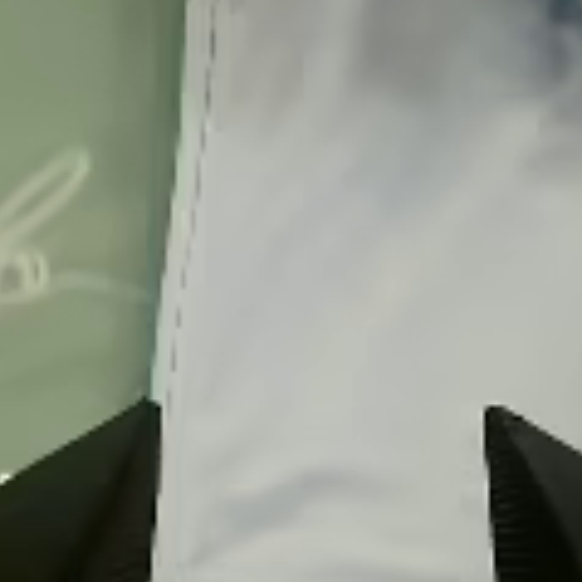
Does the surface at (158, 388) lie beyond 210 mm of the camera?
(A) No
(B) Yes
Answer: (B) Yes
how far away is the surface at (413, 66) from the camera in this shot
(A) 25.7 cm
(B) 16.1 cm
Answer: (A) 25.7 cm
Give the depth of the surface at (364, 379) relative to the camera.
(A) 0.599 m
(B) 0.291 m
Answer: (B) 0.291 m
